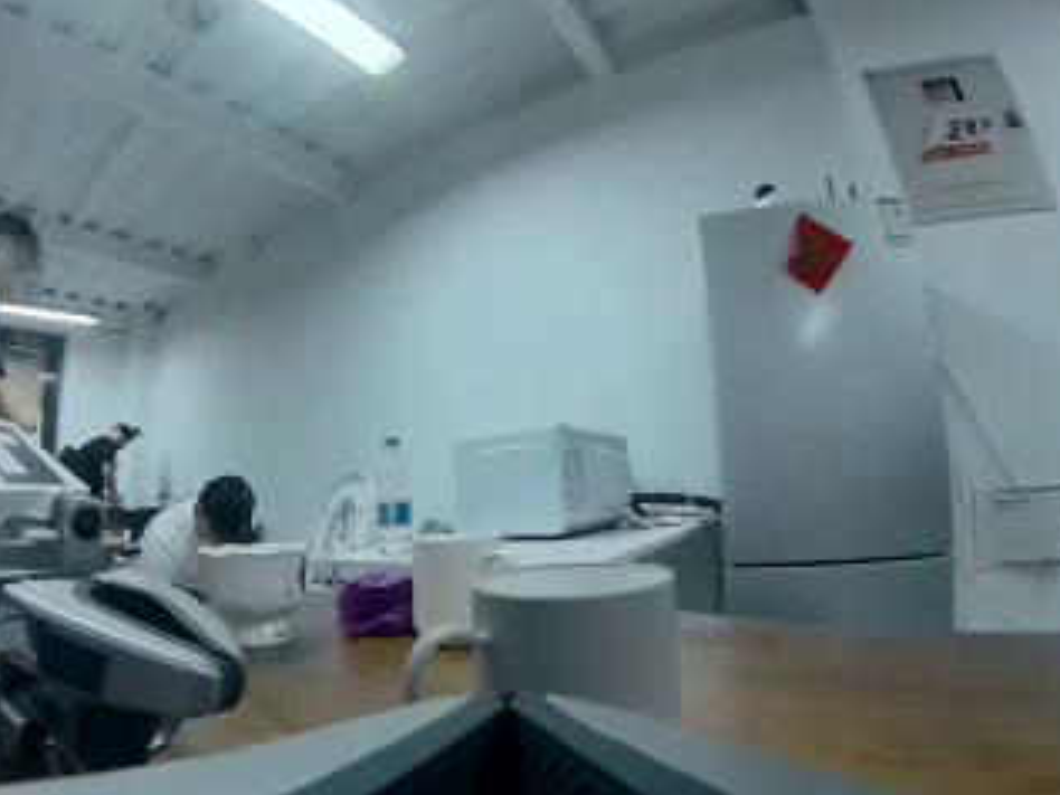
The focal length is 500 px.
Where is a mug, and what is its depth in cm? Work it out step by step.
Position in the image: (447, 561)
Edge pixels: (461, 538), (461, 628)
Size in pixels = 628 - 538 = 90 px
Actual size ~ 7.9 cm
Distance from the camera = focal length * actual size / size in pixels = 500 * 7.9 / 90 = 43.9 cm
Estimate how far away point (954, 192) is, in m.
1.128
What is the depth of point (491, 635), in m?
0.171
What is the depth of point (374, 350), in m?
2.533
